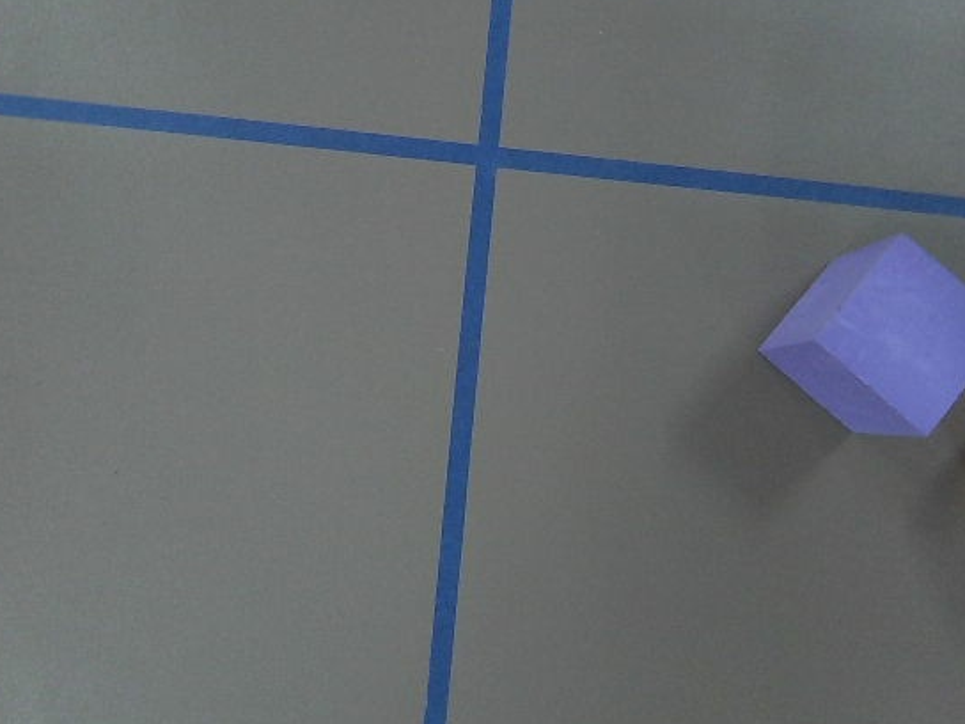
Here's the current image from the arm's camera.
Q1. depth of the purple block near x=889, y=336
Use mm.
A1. It's about 332 millimeters away.

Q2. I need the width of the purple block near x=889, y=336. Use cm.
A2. Looks like 7.7 centimeters.

